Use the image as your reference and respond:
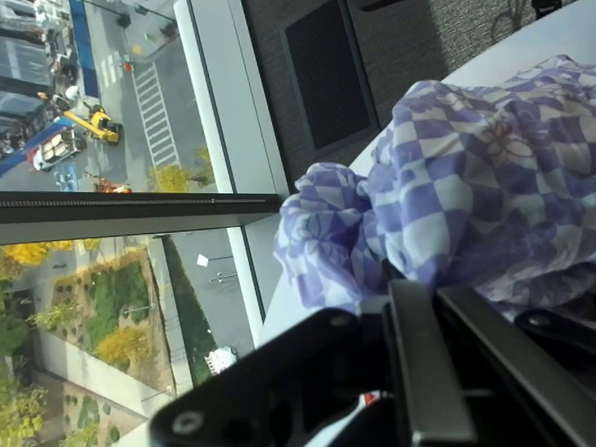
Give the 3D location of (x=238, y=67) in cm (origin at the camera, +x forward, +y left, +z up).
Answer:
(156.7, 19.9, 52.9)

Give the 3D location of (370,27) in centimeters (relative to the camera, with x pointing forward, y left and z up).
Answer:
(130.3, -20.9, 56.4)

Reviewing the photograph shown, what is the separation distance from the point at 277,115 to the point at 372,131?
1.149 feet

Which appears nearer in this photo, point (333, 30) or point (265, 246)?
point (333, 30)

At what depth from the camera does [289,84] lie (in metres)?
1.476

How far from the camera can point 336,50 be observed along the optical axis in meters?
1.369

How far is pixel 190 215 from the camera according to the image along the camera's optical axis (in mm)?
1193

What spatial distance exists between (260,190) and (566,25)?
1.234 metres

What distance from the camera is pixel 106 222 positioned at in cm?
103.1

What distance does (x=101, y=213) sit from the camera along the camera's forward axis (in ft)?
3.248

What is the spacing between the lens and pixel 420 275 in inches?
5.48

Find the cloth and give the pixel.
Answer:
(516, 167)

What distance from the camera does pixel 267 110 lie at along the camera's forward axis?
151.8 centimetres

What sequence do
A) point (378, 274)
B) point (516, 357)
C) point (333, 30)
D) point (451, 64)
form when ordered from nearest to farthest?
1. point (516, 357)
2. point (378, 274)
3. point (451, 64)
4. point (333, 30)

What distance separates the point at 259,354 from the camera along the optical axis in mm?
102

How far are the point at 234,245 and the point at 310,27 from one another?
30.40 inches

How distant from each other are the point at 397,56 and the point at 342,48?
18.0 centimetres

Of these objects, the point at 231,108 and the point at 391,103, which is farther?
the point at 231,108
